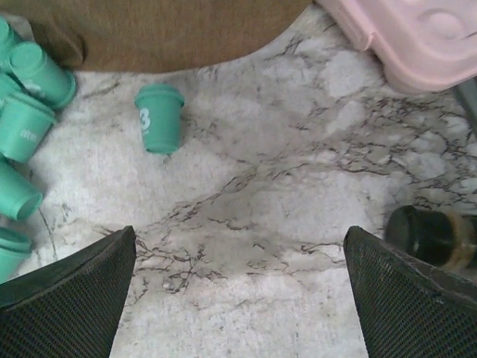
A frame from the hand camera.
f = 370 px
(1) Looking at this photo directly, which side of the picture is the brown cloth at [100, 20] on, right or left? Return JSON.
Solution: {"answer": "left"}
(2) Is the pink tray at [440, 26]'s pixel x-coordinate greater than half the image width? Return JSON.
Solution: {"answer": "yes"}
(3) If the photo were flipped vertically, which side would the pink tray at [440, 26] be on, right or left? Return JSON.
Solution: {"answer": "right"}
